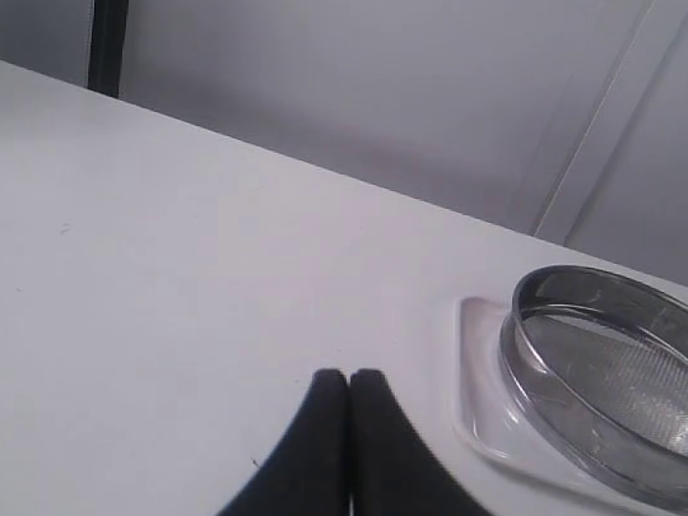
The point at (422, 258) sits 61 cm from the camera.
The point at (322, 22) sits 97 cm from the camera.
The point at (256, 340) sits 43 cm from the camera.
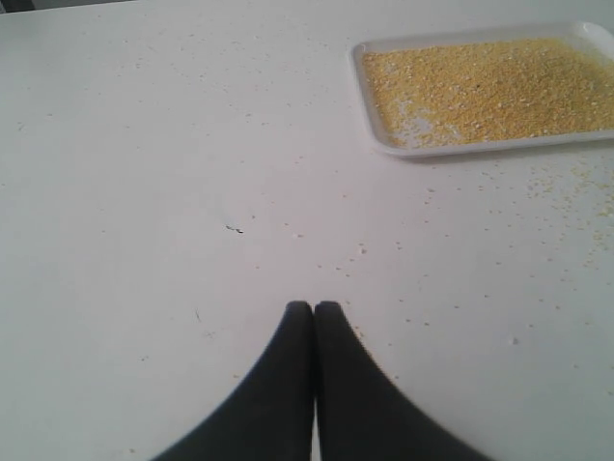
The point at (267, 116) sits 42 cm from the camera.
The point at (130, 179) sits 37 cm from the camera.
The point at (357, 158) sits 37 cm from the camera.
